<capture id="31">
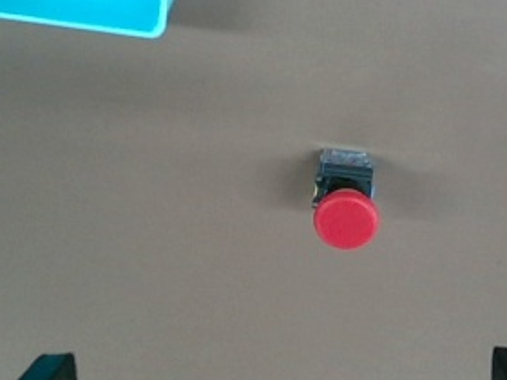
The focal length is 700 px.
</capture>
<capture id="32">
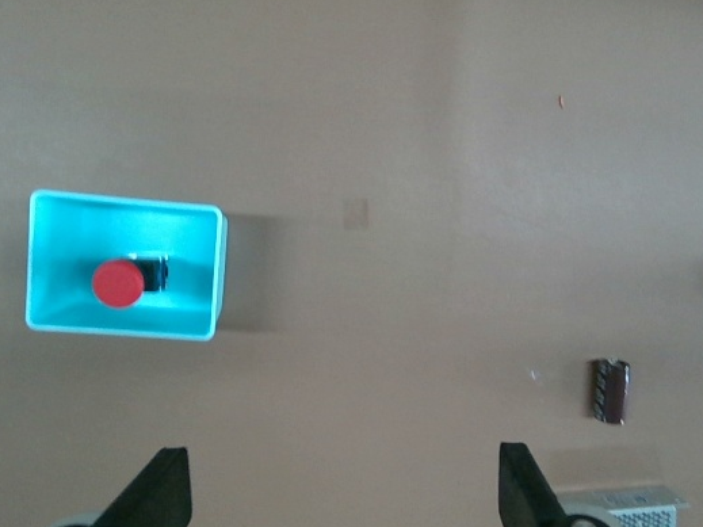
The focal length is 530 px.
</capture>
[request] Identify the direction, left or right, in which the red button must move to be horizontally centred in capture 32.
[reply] Right.
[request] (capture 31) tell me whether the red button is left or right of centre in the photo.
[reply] Right.
